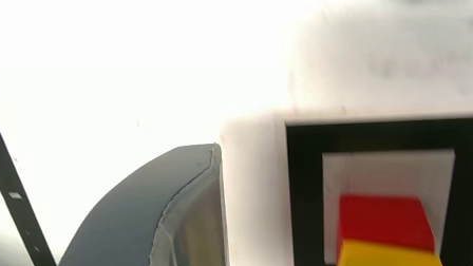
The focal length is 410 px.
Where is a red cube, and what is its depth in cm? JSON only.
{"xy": [378, 220], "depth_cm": 19.7}
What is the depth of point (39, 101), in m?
0.232
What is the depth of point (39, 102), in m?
0.232
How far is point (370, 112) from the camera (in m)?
0.195
